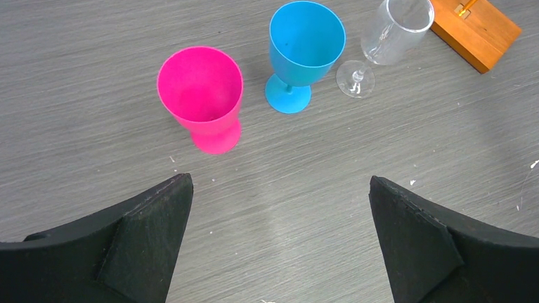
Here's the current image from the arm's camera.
If someone pokes the left side of the blue goblet from the camera's perspective, does it slide farther or closer with respect to the pink cup?
farther
In pixel coordinates, is x of the blue goblet minus x of the pink cup positive or negative?
positive
